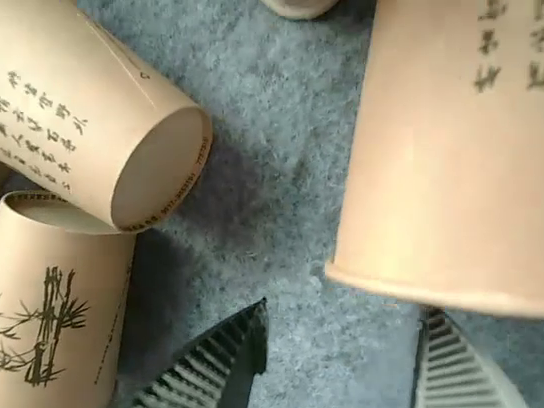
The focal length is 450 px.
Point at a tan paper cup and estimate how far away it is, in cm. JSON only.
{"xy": [63, 104], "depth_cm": 14.0}
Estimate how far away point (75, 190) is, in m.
0.150
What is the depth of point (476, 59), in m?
0.082
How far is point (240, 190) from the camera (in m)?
0.184
